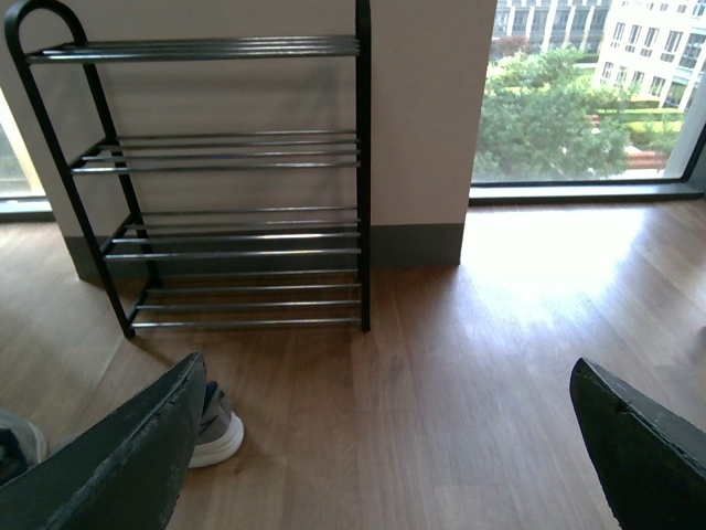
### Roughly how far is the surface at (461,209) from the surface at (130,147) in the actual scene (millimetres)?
689 millimetres

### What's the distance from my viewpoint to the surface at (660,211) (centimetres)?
134.1 centimetres

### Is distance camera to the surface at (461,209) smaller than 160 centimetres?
yes

